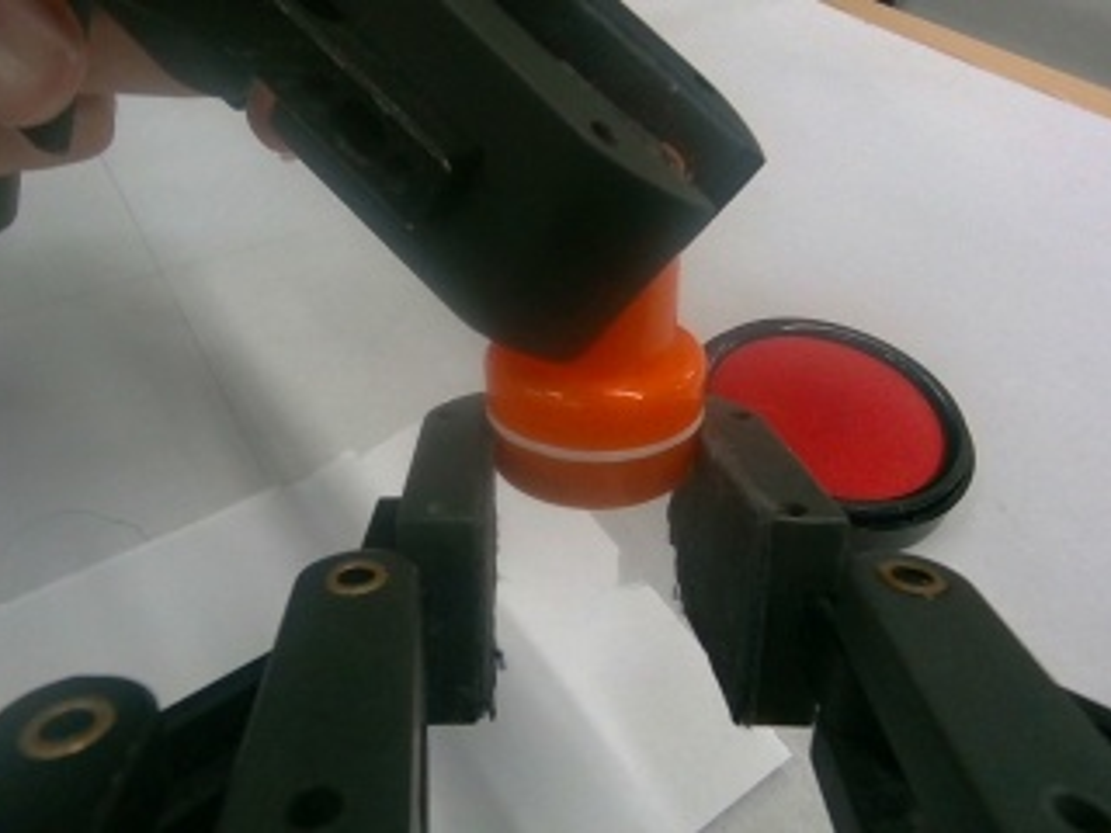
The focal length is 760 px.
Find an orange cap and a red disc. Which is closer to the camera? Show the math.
Orange cap: at (595, 414), depth ~ 7.9 cm
Red disc: at (834, 397), depth ~ 18.4 cm
Depths: 7.9 < 18.4
Answer: orange cap
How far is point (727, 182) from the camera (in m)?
0.086
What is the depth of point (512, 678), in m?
0.142
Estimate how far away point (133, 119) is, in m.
0.290
